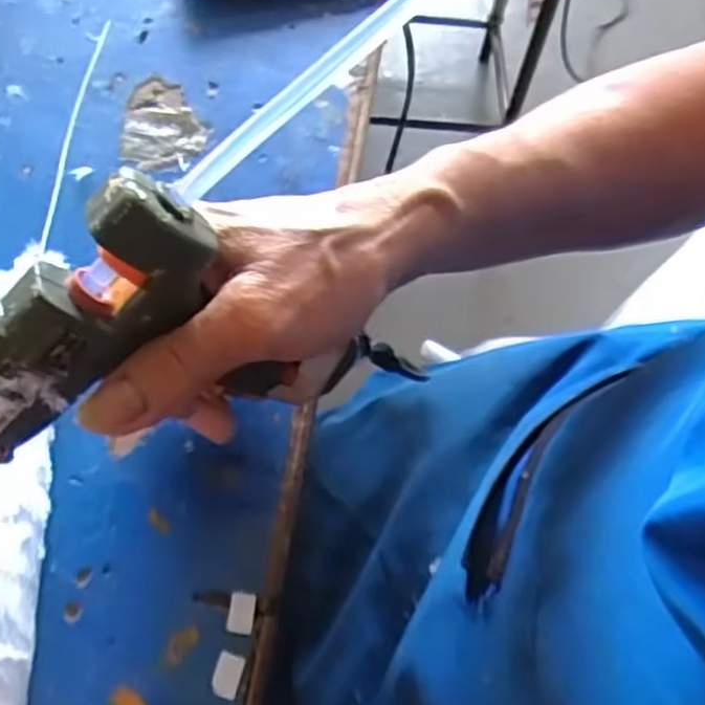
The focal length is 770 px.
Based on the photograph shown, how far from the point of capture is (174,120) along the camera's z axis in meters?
0.362

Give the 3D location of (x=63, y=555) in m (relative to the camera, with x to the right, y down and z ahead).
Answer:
(-0.101, 0.069, 0.268)

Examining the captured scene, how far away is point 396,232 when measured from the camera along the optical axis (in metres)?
0.247

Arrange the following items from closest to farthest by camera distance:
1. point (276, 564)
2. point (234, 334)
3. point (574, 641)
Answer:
point (234, 334) → point (574, 641) → point (276, 564)

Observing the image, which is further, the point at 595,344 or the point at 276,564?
the point at 595,344

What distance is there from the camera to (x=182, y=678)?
0.256 meters

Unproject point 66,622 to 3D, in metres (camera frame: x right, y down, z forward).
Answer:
(-0.096, 0.088, 0.258)

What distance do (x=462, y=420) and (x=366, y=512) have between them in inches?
2.74

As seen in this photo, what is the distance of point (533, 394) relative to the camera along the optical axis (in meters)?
0.399

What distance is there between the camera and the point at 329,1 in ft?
1.356

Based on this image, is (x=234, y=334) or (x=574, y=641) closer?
(x=234, y=334)

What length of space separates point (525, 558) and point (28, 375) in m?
0.186

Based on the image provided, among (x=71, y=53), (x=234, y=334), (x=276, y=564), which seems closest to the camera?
(x=234, y=334)

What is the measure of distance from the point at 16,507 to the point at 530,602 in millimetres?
177

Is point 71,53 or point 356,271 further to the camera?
point 71,53

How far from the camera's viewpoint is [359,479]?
419mm

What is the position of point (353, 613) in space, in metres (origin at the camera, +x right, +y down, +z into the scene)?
(-0.002, 0.120, 0.381)

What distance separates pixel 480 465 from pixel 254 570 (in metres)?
0.153

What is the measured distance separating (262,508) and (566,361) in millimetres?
189

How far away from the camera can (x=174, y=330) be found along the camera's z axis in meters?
0.224

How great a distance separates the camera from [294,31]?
40.0cm

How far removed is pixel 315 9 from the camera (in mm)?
409

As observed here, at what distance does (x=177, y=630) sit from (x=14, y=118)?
0.251m
